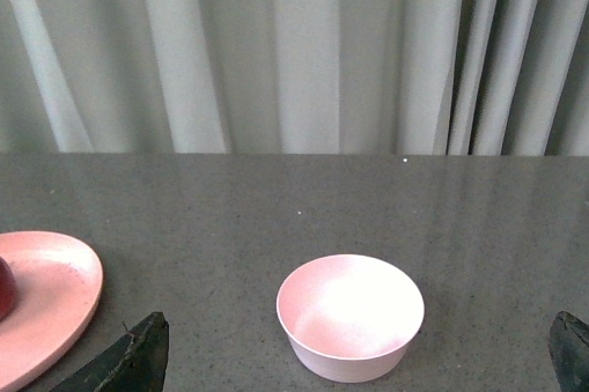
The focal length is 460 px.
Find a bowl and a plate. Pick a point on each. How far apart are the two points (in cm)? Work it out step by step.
Bowl: pixel (350, 318), depth ~ 42.4 cm
Plate: pixel (48, 298), depth ~ 43.7 cm
Gap in the image plane ~ 28.8 cm
Depth gap = 43.7 - 42.4 = 1.3 cm
Distance = sqrt(gap in the image plane**2 + depth gap**2) = sqrt(28.8**2 + 1.3**2) = 28.8 cm
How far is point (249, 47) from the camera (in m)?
0.65
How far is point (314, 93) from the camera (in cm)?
66.3
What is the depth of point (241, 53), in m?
0.65
